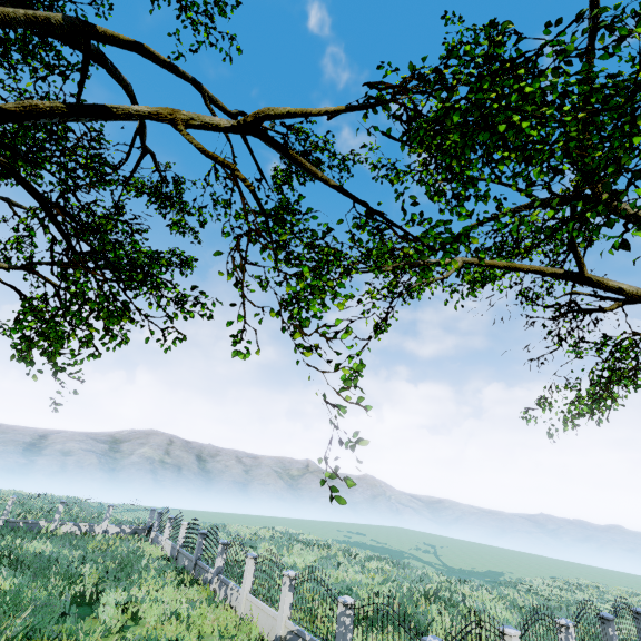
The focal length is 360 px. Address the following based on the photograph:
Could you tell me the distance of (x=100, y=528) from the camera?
27933mm

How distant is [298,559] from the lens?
91.8ft

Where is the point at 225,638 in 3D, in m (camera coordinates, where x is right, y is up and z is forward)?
(-3.40, -11.33, 13.30)

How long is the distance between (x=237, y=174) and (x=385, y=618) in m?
18.5

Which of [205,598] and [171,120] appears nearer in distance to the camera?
[171,120]

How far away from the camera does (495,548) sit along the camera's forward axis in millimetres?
65422

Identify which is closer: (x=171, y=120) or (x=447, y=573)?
(x=171, y=120)

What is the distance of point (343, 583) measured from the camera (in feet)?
74.5

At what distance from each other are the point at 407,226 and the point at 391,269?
851 centimetres

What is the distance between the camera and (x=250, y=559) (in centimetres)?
1578

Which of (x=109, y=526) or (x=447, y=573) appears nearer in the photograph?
(x=109, y=526)

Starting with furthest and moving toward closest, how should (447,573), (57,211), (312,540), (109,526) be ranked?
(312,540), (447,573), (109,526), (57,211)

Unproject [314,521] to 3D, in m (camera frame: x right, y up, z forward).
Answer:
(-1.14, -39.59, 72.48)

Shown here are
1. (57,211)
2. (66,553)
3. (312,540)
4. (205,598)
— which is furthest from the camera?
(312,540)

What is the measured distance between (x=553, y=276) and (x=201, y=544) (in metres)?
22.8

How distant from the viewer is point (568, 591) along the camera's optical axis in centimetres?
3009

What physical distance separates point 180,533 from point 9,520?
12594 millimetres

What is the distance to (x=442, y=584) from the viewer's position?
82.8 feet

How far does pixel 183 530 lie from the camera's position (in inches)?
914

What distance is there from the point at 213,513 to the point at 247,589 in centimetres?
5303

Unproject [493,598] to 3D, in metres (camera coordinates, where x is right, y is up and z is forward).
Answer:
(11.09, -17.66, 23.35)

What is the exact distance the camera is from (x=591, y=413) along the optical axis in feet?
57.6

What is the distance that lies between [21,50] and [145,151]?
6.19 m
